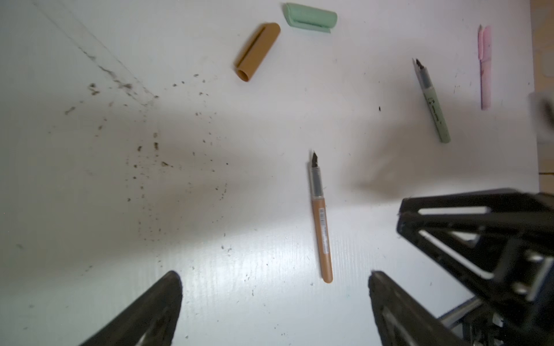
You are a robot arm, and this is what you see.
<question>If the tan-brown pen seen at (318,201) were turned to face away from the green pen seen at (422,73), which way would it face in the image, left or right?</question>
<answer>left</answer>
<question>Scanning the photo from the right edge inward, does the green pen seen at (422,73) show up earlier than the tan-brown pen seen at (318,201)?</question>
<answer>yes</answer>
